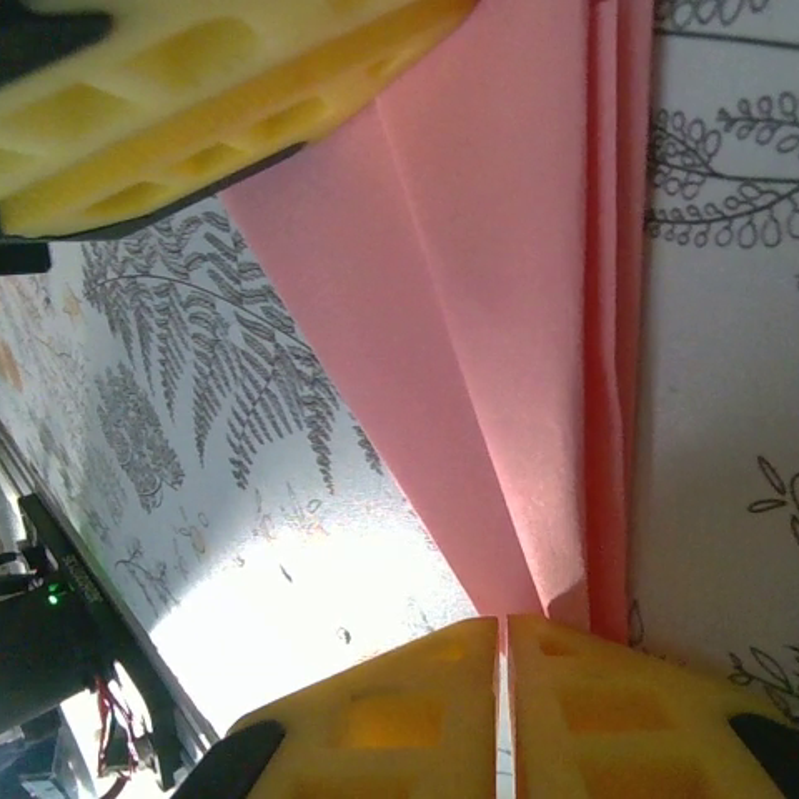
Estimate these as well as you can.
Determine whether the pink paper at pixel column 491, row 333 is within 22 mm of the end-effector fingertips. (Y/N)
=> N
